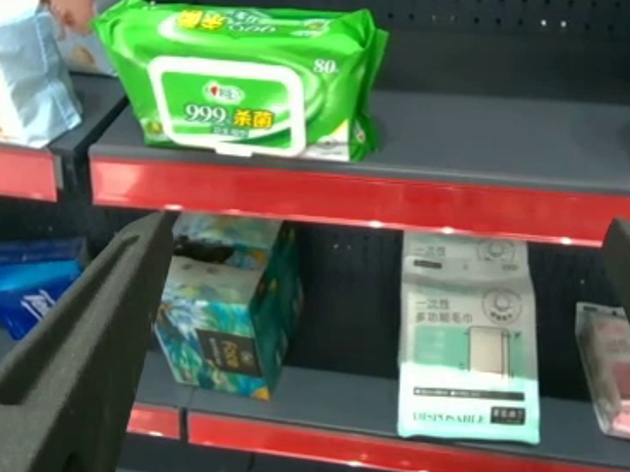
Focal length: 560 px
i need the depth for the green pack at x=244, y=74
Roughly is fine. -> approximately 400 mm
i need the depth for the surface at x=412, y=297
Roughly is fine. -> approximately 707 mm
i need the depth for the surface at x=563, y=23
Roughly is fine. -> approximately 610 mm
i need the depth for the surface at x=452, y=170
Roughly is fine. -> approximately 430 mm
i need the depth for the surface at x=117, y=199
Roughly is fine. -> approximately 477 mm
